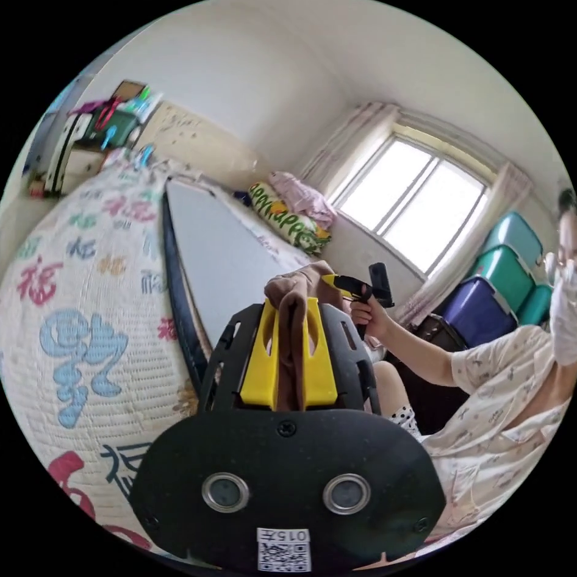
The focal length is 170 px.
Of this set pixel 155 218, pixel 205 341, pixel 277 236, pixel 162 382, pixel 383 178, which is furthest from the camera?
pixel 383 178

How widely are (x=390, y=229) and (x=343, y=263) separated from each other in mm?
744

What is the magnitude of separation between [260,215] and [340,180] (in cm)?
113.5

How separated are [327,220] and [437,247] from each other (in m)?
1.306

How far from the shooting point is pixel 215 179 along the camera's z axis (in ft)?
5.988

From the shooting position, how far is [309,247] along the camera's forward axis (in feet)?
6.114

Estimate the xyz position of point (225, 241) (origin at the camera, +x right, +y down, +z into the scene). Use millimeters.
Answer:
(-273, -203, 702)

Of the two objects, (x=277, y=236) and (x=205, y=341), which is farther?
(x=277, y=236)

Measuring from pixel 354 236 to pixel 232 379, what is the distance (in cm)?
204.4

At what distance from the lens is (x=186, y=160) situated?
4.706ft

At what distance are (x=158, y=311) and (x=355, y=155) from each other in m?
2.561

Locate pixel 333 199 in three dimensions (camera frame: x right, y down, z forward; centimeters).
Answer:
(62.9, -124.1, 217.4)

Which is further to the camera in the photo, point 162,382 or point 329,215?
point 329,215

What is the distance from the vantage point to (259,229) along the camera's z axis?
1350mm

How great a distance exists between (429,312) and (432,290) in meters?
0.202

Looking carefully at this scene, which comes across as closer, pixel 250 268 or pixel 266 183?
pixel 250 268

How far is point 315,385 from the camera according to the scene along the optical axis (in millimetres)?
64

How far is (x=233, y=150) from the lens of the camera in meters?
1.705

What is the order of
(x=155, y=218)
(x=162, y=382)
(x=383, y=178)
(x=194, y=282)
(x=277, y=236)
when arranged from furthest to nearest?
(x=383, y=178) > (x=277, y=236) > (x=155, y=218) > (x=194, y=282) > (x=162, y=382)

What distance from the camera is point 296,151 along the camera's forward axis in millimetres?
2172

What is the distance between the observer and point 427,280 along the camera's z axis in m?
1.365

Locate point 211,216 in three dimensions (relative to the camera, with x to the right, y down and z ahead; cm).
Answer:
(-42.8, -40.6, 86.3)

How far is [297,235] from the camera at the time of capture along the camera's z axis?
1.639 m
